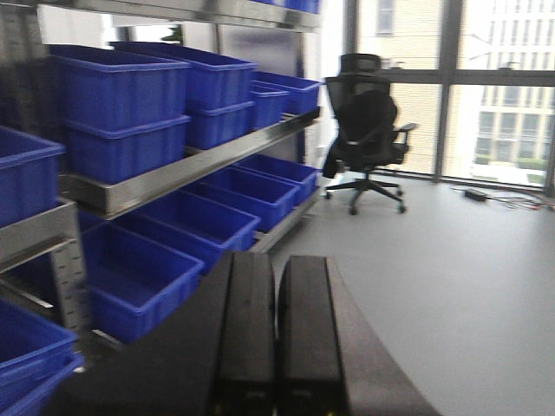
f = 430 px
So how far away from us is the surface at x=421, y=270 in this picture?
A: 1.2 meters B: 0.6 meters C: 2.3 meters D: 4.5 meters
C

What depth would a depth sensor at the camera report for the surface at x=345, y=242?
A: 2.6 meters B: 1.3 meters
A

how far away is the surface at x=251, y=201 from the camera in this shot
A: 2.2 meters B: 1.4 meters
A

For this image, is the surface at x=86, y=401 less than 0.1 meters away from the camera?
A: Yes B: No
A

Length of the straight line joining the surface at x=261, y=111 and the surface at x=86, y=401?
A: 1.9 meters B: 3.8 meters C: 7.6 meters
A

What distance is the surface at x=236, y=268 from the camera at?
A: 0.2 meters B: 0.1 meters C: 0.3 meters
B

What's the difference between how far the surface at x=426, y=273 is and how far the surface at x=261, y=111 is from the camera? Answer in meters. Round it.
0.3 meters

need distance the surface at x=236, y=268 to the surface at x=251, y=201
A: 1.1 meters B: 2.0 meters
B

